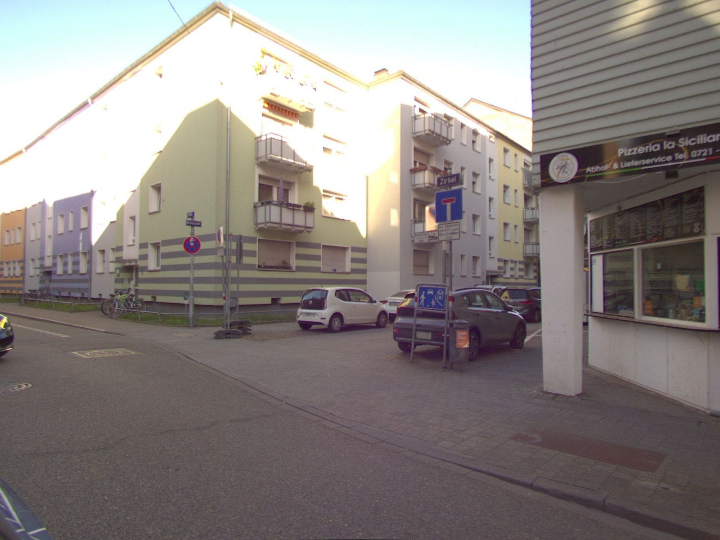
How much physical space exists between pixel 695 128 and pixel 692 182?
996 millimetres

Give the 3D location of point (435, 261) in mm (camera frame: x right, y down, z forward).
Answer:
(4381, -463, 26060)

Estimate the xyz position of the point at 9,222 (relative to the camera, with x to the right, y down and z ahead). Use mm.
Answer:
(-31318, -4145, 39819)

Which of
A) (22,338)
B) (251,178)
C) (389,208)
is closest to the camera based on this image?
(22,338)

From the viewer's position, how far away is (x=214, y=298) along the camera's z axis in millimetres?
17658

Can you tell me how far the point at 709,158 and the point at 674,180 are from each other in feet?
3.30

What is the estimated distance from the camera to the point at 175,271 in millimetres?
19759

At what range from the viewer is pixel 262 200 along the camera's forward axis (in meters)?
18.8

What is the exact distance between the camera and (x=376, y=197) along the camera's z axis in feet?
80.3

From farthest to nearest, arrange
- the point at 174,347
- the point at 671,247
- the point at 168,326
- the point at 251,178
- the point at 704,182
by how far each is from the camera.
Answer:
1. the point at 251,178
2. the point at 168,326
3. the point at 174,347
4. the point at 671,247
5. the point at 704,182

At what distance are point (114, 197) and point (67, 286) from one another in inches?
358

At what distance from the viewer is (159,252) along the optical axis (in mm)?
21955

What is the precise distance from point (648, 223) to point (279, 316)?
1391cm

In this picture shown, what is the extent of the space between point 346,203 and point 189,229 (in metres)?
8.40

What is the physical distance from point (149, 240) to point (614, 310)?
20139 mm

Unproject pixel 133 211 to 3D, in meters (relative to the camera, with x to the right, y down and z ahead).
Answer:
(-11.63, -2.92, 22.97)

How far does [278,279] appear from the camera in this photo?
20.1 m

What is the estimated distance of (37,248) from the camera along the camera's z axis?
3442 cm

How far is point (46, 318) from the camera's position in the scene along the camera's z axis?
1998 centimetres

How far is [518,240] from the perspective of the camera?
35.6 metres

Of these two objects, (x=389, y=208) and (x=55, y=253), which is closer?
(x=389, y=208)

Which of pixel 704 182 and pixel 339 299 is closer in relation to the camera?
pixel 704 182

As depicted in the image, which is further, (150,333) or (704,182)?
(150,333)
